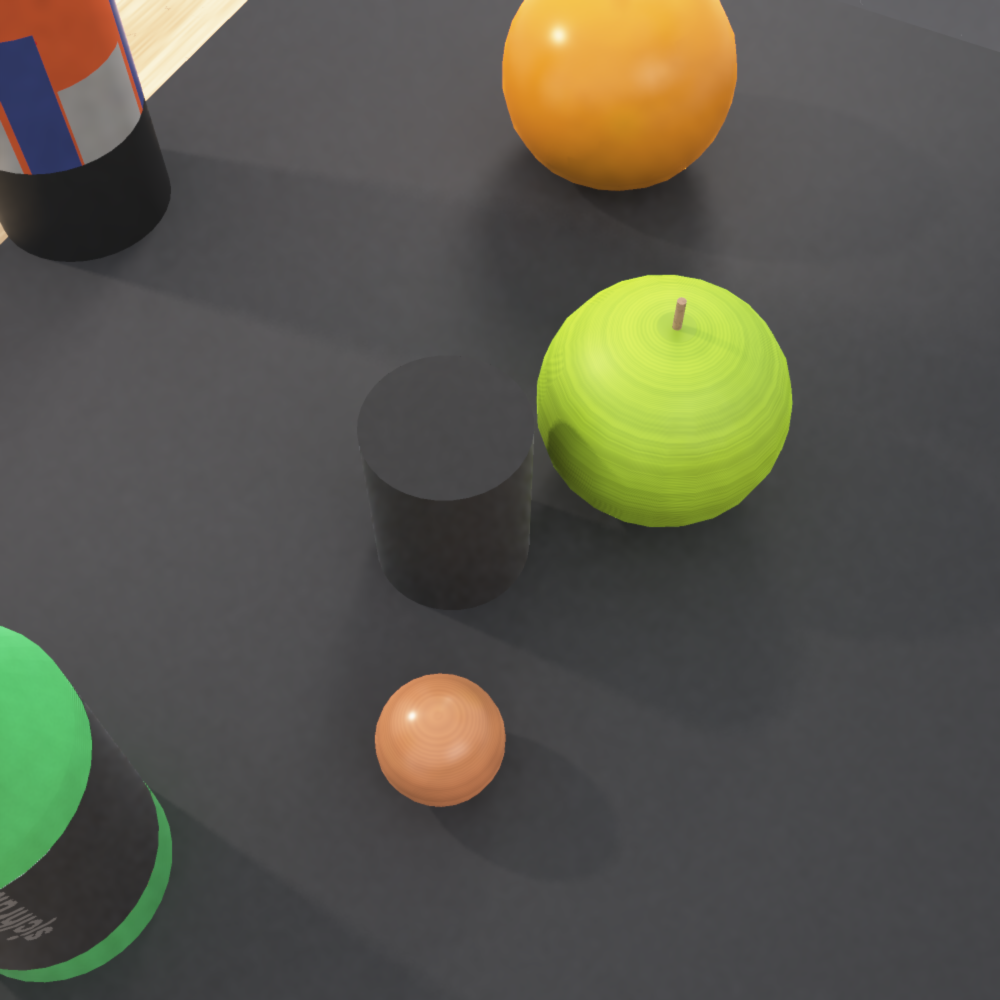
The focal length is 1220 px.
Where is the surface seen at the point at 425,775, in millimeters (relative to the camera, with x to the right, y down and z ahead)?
(-18, 67, 296)

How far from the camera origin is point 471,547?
320mm

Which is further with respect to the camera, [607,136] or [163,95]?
[163,95]

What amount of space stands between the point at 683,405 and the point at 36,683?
0.548 ft

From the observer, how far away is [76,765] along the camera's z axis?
241 millimetres

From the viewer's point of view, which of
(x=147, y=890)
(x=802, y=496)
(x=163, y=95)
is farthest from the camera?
(x=163, y=95)

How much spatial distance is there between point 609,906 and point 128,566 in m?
0.17

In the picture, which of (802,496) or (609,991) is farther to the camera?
(802,496)

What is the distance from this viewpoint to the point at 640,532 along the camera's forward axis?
1.189 ft

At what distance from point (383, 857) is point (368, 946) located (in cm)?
2.2

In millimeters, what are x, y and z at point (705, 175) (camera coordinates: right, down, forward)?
(74, -117, 441)

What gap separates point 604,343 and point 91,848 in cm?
17.3

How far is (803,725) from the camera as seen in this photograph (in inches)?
13.02

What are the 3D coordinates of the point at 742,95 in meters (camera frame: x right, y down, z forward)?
(0.092, -0.153, 0.463)

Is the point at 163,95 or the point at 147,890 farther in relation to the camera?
the point at 163,95

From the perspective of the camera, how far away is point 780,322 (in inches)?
15.93

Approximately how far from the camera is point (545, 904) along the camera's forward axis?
30.6 centimetres

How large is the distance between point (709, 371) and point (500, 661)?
0.323 feet

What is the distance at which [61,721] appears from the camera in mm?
238

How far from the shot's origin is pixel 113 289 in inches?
16.21

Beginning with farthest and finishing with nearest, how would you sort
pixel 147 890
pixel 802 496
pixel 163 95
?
pixel 163 95 → pixel 802 496 → pixel 147 890

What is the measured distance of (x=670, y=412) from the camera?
31.2 cm
